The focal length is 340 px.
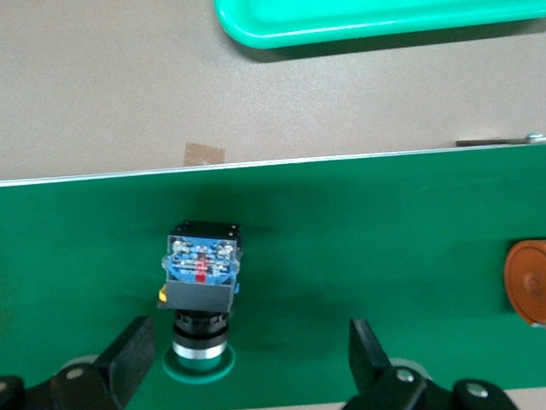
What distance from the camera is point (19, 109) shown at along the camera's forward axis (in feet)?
0.790

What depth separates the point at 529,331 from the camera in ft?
0.641

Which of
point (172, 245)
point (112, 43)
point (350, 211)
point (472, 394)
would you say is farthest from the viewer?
point (112, 43)

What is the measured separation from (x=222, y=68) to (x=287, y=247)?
136mm

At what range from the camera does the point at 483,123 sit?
241 millimetres

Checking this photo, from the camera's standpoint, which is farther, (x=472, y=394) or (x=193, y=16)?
(x=193, y=16)

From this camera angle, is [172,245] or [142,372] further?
[172,245]

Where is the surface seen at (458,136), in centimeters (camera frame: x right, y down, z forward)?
(13.7, -5.0, 24.3)

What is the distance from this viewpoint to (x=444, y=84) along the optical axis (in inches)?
9.30

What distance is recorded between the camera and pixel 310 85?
237 millimetres

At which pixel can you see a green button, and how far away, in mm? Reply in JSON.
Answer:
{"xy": [201, 295], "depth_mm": 158}

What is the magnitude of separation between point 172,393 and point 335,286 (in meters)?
0.119

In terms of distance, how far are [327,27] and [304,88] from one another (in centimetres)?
4.3

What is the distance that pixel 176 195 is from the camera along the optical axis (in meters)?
0.181

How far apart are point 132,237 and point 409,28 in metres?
0.210

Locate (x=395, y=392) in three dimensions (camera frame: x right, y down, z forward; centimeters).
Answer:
(3.6, 5.5, 9.6)

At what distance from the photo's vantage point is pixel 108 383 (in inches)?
4.39

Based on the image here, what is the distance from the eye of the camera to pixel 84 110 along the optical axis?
0.241 m
